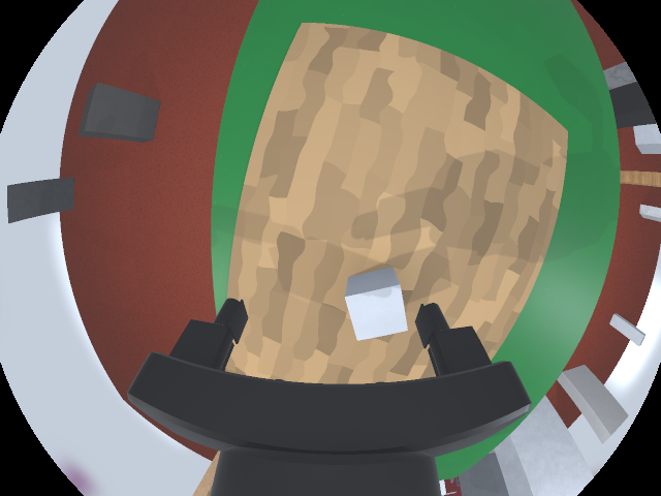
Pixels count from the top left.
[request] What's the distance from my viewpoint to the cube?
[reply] About 5.6 inches from the camera.
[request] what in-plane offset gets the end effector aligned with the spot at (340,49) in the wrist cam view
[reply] That's 0.2 inches right and 7.1 inches up.
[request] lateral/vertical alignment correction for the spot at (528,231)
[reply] Translate 7.3 inches right and 1.4 inches up.
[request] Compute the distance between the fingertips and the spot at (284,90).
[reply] My estimate: 7.1 inches.
